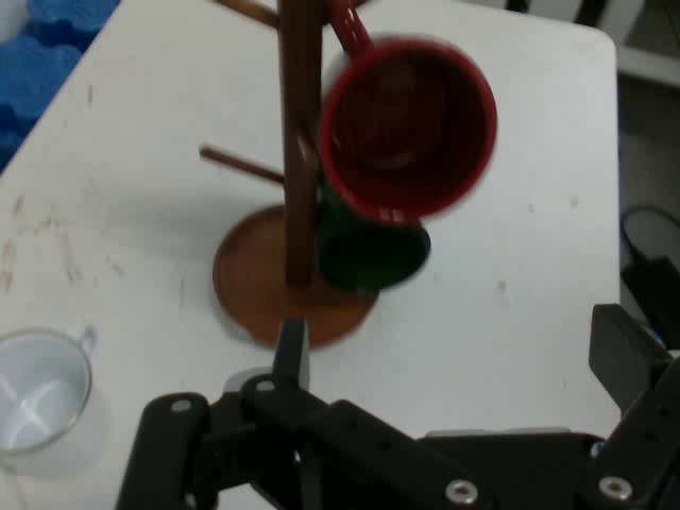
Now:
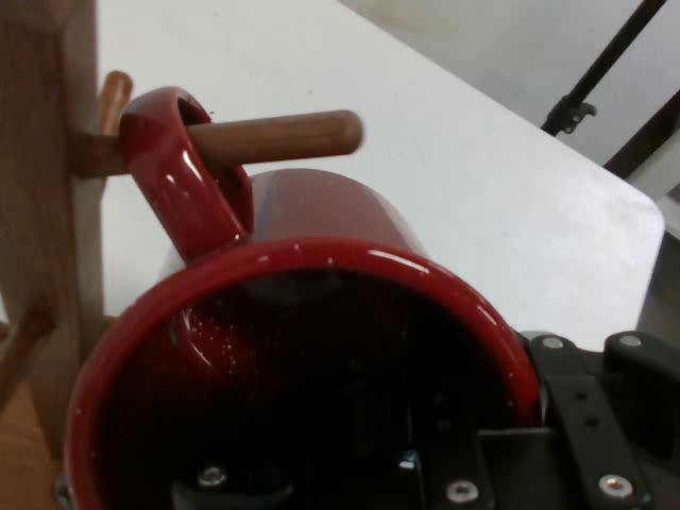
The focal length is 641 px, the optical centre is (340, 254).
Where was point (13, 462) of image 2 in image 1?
[262, 297]
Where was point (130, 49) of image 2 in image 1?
[206, 60]
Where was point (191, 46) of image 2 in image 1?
[242, 45]
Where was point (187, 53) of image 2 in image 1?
[242, 51]
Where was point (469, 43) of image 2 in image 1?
out of view
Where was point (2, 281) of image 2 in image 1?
[285, 127]
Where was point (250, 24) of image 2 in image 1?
hidden
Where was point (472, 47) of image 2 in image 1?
out of view
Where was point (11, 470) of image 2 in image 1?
[262, 301]
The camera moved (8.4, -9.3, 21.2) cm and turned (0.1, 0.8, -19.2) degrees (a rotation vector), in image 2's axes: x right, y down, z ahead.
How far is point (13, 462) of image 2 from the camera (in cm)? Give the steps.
Match in image 1: (262, 297)
Lens distortion: small
Corrected for the turn = (262, 297) rotated by (-0.1, -0.8, 19.2) degrees = (243, 269)
Parallax in x = 243 - 13 = 230 px
Pixels from centre = 243 - 340 = -97 px
Depth = (focal length * move right - pixels from centre * move ahead) / parallax = (641 * 8.4 - (-97) * 21.2) / 230 = (5384.4 - (-2056.4)) / 230 = 7440.8 / 230 = 32.4 cm
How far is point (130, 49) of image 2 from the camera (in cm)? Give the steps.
Match in image 1: (206, 60)
Lens distortion: small
Corrected for the turn = (206, 60) rotated by (-0.1, -0.8, 19.2) degrees = (268, 26)
Parallax in x = 268 - 130 = 138 px
Pixels from centre = 268 - 340 = -72 px
Depth = (focal length * move right - pixels from centre * move ahead) / parallax = (641 * 8.4 - (-72) * 21.2) / 138 = (5384.4 - (-1526.4)) / 138 = 6910.8 / 138 = 50.1 cm
